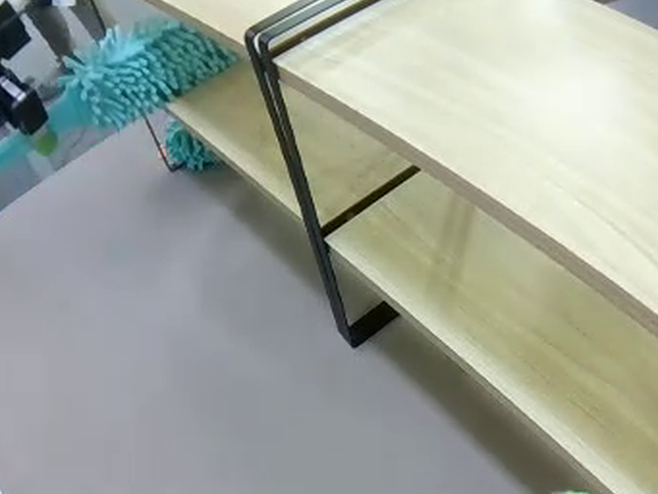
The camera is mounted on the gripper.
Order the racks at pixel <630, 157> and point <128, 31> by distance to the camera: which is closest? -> the racks at pixel <630, 157>
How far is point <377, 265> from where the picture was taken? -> approx. 56.3 cm
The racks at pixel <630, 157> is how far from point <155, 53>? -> approx. 54.8 cm
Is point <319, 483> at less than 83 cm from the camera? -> yep
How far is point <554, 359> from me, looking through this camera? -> approx. 47.5 cm
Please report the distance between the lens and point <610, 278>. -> approx. 30.0 cm
